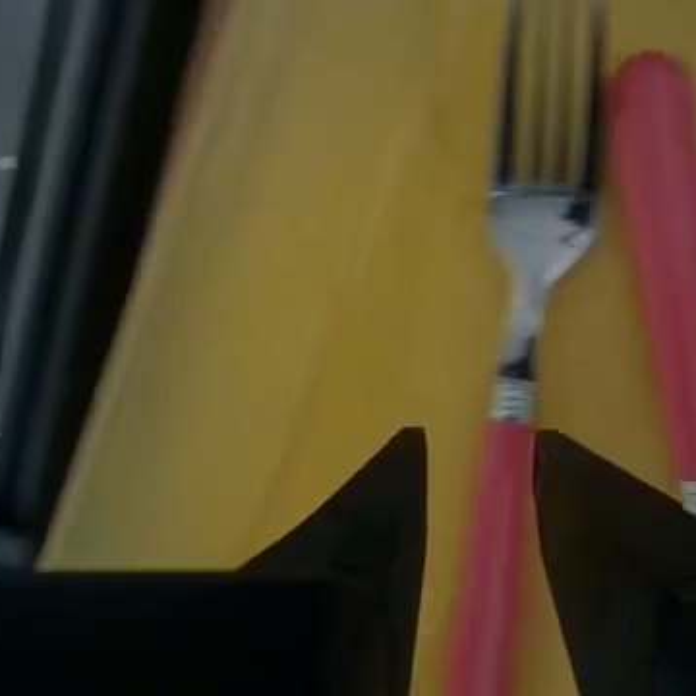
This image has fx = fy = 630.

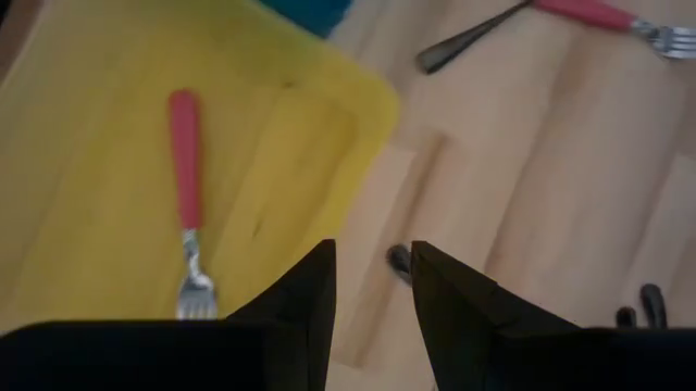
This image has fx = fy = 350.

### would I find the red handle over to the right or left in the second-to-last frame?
Right.

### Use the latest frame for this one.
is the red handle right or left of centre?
Left.

